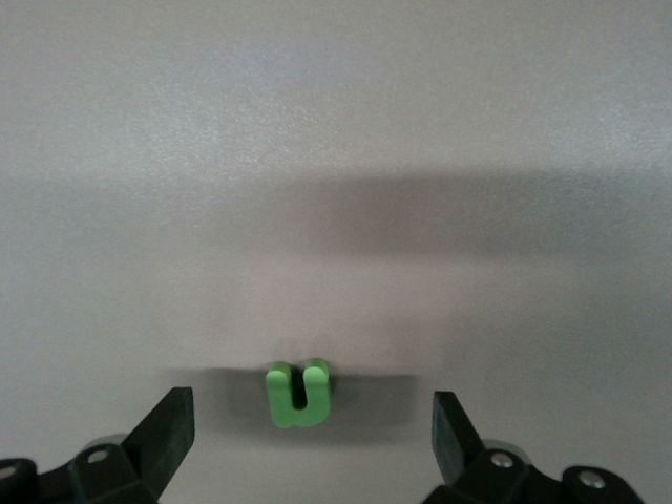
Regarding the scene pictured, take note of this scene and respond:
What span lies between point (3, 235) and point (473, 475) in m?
0.184

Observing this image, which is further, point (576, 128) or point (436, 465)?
point (436, 465)

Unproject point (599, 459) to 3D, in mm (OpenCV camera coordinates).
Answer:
(103, 81, 160)

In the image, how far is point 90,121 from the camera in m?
0.147

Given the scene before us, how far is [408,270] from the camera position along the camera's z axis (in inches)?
5.92

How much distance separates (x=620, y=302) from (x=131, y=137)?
0.188m

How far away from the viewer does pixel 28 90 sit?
5.74 inches

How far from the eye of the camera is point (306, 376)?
0.155m

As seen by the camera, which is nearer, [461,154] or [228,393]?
[461,154]

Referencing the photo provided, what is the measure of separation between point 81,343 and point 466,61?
0.181 m

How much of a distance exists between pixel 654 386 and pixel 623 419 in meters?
0.017

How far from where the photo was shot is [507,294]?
0.150 meters

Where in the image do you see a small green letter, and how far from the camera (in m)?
[316, 397], 0.156 m

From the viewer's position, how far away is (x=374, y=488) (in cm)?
16.9

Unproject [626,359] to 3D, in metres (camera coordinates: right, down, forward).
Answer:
(0.108, 0.039, 0.152)

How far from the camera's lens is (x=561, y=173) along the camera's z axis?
14.1cm

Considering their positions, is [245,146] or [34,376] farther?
[34,376]

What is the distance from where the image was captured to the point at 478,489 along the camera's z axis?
0.090m
